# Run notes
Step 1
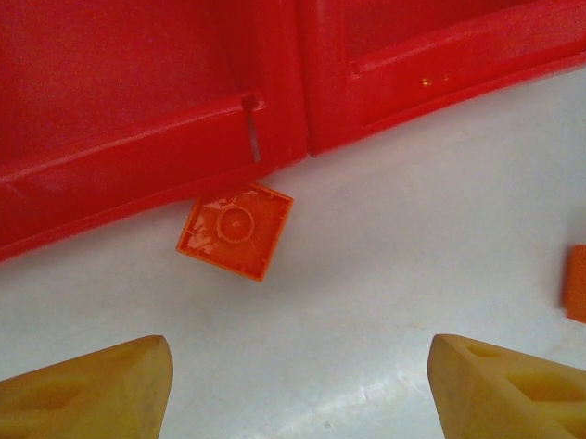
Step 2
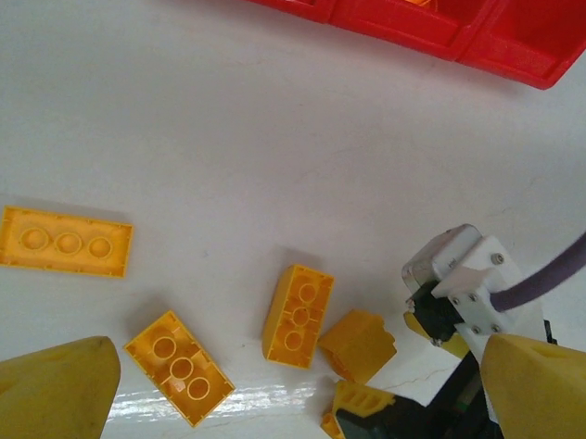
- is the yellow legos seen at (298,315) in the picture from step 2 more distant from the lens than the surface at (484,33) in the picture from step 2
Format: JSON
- {"value": false}
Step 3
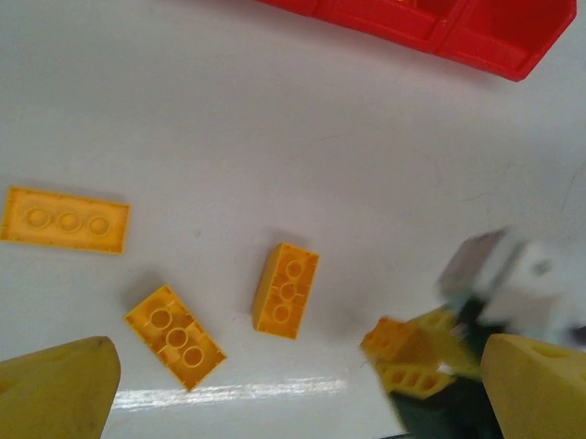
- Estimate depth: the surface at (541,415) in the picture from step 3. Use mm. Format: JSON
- {"value_mm": 72}
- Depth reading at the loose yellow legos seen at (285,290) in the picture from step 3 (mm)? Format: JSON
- {"value_mm": 258}
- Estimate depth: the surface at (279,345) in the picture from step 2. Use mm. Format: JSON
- {"value_mm": 233}
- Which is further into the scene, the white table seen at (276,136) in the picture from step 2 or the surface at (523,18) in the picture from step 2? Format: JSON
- {"value": "surface at (523,18) in the picture from step 2"}
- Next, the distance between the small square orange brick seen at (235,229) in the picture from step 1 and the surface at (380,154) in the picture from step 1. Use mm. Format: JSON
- {"value_mm": 66}
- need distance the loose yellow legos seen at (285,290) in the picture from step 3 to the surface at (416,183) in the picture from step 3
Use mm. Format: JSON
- {"value_mm": 167}
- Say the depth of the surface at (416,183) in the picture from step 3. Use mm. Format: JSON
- {"value_mm": 339}
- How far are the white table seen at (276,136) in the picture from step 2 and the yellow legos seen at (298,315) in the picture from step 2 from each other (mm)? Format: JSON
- {"value_mm": 126}
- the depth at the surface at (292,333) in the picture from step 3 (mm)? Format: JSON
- {"value_mm": 256}
